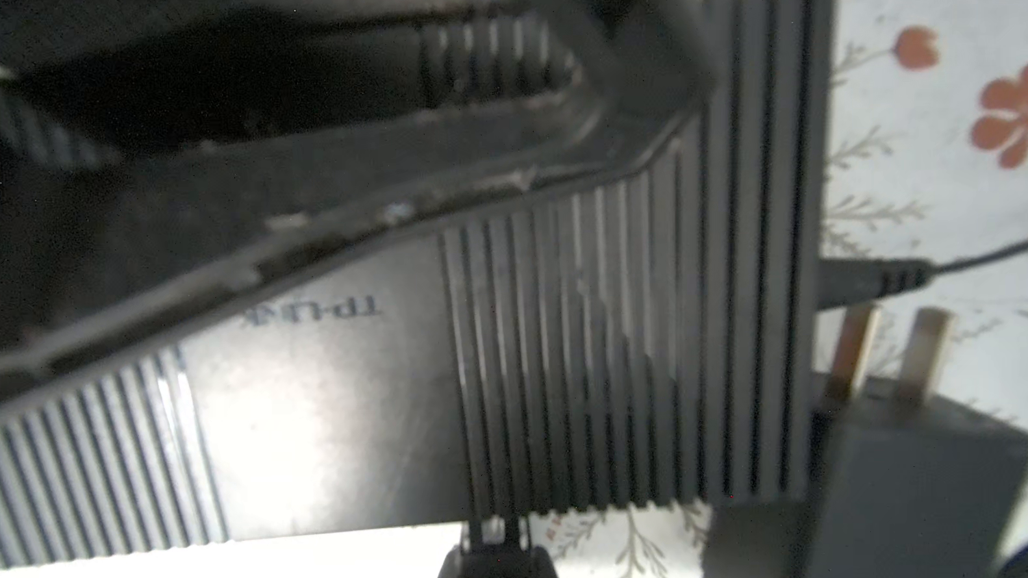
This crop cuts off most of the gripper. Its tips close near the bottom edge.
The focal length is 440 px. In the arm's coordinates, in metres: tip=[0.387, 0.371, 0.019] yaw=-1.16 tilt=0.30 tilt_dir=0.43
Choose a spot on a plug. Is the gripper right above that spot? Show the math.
Plug: pixel (493, 538)
Where the gripper would land: (493, 570)
Offset right in the picture ≈ 0.000 m
Offset up in the picture ≈ 0.011 m
Picture right, in the arm's axes = (cos(yaw), sin(yaw)) = (cos(-1.16), sin(-1.16)) = (0.399, -0.917)
Picture up, in the arm's axes = (-sin(yaw), cos(yaw)) = (0.917, 0.399)
Move = offset right × picture right + offset up × picture up = 0.000 × (0.399, -0.917) + 0.011 × (0.917, 0.399) = (0.010, 0.004) m
Target = tip + move = (0.387, 0.371) + (0.010, 0.004) = (0.397, 0.375) m
Length of the move = √(0.010² + 0.004²) = 0.011 m
Lined up (within 0.02 m)? 0.011 < 0.02, so yes
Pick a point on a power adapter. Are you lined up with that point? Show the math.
Power adapter: pixel (876, 536)
Where the gripper would land: (493, 570)
Offset right in the picture ≈ 0.060 m
Offset up in the picture ≈ 0.023 m
Picture right, in the arm's axes = (cos(yaw), sin(yaw)) = (cos(-1.16), sin(-1.16)) = (0.399, -0.917)
Picture up, in the arm's axes = (-sin(yaw), cos(yaw)) = (0.917, 0.399)
Move = offset right × picture right + offset up × picture up = 0.060 × (0.399, -0.917) + 0.023 × (0.917, 0.399) = (0.045, -0.046) m
Target = tip + move = (0.387, 0.371) + (0.045, -0.046) = (0.432, 0.325) m
Length of the move = √(0.045² + (-0.046)²) = 0.064 m
Lined up (within 0.02 m)? 0.064 ≥ 0.02, so no
